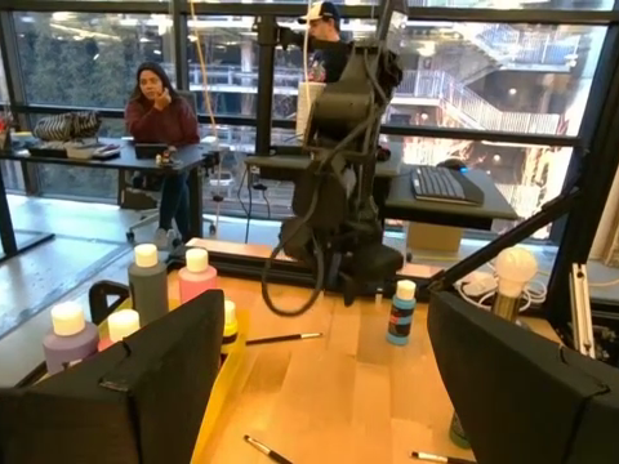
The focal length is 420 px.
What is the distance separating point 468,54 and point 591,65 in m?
0.867

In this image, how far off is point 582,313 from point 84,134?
106.74 inches

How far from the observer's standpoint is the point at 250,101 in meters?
3.443

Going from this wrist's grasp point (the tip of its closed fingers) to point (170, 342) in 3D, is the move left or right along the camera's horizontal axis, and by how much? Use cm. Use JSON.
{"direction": "left", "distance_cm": 2.9}

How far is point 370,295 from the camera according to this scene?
2.603ft

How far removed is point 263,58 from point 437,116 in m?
2.482

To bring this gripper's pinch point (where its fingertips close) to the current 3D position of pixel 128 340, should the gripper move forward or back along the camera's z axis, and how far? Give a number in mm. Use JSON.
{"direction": "back", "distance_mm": 38}

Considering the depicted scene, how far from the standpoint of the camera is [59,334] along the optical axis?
1.233 ft

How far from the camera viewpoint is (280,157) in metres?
1.292

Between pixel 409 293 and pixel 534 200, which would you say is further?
pixel 534 200

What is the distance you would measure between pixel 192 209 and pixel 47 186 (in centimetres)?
223.5

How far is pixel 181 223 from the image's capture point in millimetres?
2610

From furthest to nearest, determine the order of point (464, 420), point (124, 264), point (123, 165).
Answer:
1. point (124, 264)
2. point (123, 165)
3. point (464, 420)

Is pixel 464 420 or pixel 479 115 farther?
pixel 479 115

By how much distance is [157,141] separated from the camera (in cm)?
240.9

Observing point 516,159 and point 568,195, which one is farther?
point 516,159

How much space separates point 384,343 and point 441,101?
3.067m

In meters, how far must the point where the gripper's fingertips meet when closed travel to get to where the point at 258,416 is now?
0.435

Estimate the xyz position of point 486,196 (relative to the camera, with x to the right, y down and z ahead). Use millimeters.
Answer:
(527, -106, 1274)

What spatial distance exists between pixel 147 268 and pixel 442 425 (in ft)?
1.354

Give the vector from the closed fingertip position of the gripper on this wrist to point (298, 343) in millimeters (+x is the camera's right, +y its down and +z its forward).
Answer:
(-22, 151, 529)

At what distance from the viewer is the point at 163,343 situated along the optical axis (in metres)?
0.072

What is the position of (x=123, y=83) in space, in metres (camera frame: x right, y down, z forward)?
(-1.570, -1.253, 3.423)

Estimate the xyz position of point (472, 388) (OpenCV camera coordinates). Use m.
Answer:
(0.033, 0.032, 0.086)

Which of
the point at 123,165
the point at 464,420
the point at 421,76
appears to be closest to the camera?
the point at 464,420

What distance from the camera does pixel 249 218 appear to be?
3.456m

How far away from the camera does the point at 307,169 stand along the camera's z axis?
450 millimetres
